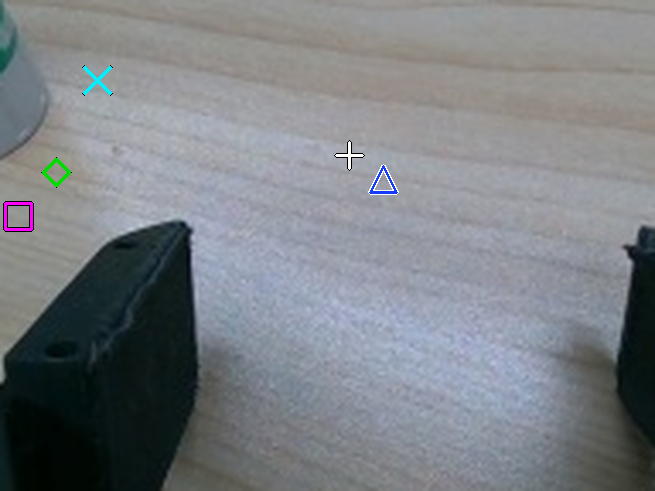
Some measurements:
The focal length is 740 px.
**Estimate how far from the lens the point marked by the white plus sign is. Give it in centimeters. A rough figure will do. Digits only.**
13

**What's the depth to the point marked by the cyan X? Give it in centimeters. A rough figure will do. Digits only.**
13

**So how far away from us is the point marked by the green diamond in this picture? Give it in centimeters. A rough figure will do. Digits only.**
12

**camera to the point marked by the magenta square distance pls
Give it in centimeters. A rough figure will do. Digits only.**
12

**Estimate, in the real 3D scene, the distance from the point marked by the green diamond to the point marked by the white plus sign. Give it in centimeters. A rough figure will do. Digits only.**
5

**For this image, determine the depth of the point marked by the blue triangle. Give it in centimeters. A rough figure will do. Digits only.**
12

